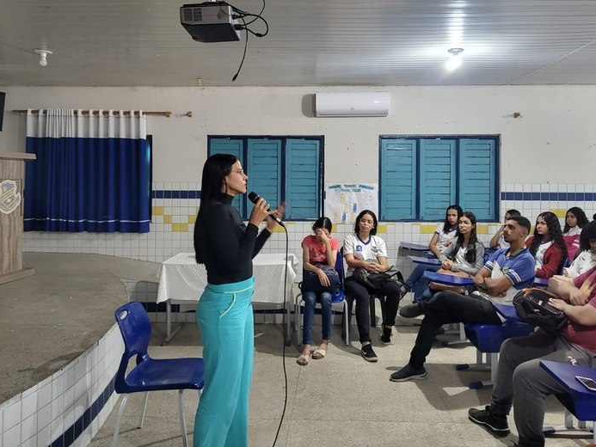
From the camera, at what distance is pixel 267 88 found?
5642 mm

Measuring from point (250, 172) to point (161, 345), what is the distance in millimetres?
2469

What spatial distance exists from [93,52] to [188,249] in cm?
252

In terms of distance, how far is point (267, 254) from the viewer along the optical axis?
16.6 feet

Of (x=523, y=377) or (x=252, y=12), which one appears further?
(x=252, y=12)

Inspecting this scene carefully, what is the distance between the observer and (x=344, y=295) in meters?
4.20

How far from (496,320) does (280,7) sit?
2.74m

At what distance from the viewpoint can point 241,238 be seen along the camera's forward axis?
1.96 metres

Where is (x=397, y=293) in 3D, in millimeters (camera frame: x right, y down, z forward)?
(943, 661, 4116)

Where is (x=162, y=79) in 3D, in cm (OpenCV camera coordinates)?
(-164, -174, 541)

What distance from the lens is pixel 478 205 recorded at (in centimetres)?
555

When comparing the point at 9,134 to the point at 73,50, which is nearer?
the point at 73,50

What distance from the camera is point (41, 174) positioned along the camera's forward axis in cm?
570

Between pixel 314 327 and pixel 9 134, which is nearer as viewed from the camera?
pixel 314 327

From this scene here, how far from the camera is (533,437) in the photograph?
2.13 metres

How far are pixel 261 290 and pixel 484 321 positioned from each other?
2.06 meters

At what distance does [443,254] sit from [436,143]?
5.22 ft

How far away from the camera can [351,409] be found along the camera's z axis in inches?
112

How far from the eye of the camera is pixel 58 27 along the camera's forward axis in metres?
3.84

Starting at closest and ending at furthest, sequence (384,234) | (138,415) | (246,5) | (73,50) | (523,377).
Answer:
1. (523,377)
2. (138,415)
3. (246,5)
4. (73,50)
5. (384,234)

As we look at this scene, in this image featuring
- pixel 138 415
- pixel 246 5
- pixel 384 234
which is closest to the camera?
pixel 138 415

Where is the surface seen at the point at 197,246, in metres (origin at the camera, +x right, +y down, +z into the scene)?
(-0.44, 0.10, 1.96)

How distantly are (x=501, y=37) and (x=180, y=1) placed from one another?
8.92 ft
